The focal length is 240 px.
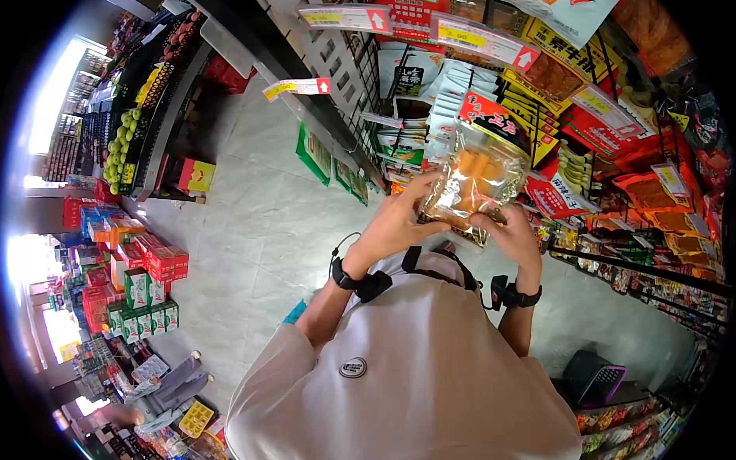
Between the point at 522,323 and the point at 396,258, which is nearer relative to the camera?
the point at 522,323

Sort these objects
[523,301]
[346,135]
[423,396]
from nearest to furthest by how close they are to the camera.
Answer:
[423,396] < [523,301] < [346,135]

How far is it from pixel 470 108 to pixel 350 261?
30.3cm

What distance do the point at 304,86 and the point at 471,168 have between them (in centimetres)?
26.4

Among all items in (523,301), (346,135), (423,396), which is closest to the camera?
(423,396)

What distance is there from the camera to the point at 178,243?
76.94 inches

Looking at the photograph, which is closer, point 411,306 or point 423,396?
point 423,396

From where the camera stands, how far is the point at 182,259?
192.5 centimetres

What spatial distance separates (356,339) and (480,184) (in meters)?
0.286

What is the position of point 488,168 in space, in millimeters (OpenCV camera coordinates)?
(179, -92, 319)

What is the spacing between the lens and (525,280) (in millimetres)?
337

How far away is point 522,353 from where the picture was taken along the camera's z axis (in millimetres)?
360

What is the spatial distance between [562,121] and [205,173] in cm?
248.2

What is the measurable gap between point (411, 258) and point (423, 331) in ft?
0.796

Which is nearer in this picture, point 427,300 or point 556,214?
point 427,300

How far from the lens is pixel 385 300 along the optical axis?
1.316ft

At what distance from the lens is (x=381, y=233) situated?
1.166ft

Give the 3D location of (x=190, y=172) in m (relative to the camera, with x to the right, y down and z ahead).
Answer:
(-1.555, -0.501, 1.635)

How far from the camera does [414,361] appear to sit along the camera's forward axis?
0.240 meters

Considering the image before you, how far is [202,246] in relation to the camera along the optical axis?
6.346 feet

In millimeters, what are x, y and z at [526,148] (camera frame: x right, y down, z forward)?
(243, -127, 298)

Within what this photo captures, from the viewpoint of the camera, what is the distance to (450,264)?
20.81 inches

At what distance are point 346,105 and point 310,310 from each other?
0.455 m
